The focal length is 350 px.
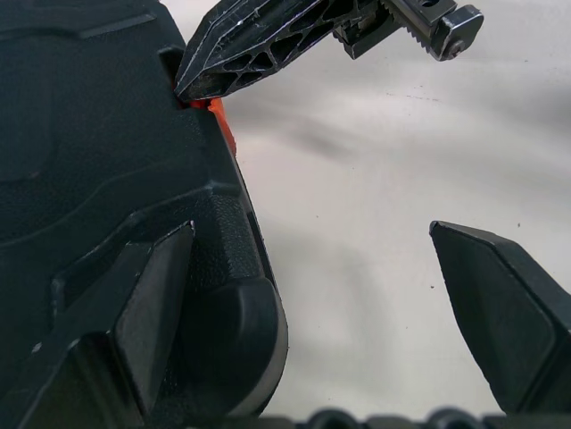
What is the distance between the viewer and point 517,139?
0.631 ft

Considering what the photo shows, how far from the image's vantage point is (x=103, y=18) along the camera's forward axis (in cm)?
14.8

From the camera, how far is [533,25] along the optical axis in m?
0.24

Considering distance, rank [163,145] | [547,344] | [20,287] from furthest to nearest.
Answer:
[163,145] > [20,287] > [547,344]

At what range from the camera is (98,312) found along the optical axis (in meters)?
0.06

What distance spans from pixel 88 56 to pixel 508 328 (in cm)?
16.5

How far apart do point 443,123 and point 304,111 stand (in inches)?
3.16

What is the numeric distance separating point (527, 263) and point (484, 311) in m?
0.01

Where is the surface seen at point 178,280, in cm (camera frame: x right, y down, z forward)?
(-2.7, 1.6, 9.0)

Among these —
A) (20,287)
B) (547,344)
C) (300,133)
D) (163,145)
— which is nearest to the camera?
(547,344)

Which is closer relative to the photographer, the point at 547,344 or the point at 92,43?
the point at 547,344

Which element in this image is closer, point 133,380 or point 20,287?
point 133,380

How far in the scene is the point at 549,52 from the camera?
0.745 ft

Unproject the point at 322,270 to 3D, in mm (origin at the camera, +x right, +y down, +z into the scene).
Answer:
(17, 24, 159)

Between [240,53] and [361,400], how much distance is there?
135 mm

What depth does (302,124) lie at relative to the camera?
0.20 metres

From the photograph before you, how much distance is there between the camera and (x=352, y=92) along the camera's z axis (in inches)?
8.33

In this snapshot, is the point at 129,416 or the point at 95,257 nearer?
the point at 129,416

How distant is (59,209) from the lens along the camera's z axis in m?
0.10

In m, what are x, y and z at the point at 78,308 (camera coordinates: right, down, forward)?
(-0.037, 0.017, 0.063)

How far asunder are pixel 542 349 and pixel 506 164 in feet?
0.50

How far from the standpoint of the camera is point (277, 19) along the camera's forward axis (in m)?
0.12
